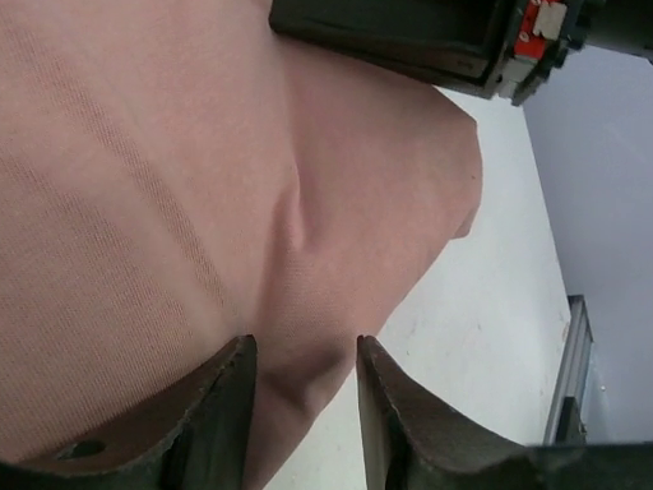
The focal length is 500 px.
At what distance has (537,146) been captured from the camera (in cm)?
63.4

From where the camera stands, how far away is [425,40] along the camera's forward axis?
0.161m

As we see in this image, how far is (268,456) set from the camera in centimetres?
15.5

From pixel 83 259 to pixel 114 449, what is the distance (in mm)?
55

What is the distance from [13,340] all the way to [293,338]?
83mm

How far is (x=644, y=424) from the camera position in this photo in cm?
71.3

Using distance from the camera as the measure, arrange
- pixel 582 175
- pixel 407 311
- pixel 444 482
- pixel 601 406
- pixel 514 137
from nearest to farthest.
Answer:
pixel 444 482, pixel 407 311, pixel 514 137, pixel 582 175, pixel 601 406

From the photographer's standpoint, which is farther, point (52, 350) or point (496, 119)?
point (496, 119)

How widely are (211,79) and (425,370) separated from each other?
19.1 cm

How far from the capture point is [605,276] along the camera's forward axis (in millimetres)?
658

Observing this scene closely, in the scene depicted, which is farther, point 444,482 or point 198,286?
point 198,286

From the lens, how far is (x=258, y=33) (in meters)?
0.175

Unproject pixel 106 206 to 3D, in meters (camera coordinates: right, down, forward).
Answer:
(-0.052, -0.009, 0.119)

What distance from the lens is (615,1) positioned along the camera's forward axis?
0.154 metres

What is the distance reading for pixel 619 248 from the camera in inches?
25.07

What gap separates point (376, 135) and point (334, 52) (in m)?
0.035

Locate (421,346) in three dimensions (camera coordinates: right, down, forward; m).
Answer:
(0.053, 0.056, 0.273)

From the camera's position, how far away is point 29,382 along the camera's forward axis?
0.103m

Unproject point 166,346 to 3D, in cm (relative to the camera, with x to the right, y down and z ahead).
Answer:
(-4.1, 2.6, 12.7)

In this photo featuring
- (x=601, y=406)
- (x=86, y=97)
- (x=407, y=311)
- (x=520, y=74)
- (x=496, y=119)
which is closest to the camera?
(x=86, y=97)

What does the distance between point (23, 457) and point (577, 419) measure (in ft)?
1.782

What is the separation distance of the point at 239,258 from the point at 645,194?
61.5cm

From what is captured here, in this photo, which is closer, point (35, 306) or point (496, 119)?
point (35, 306)
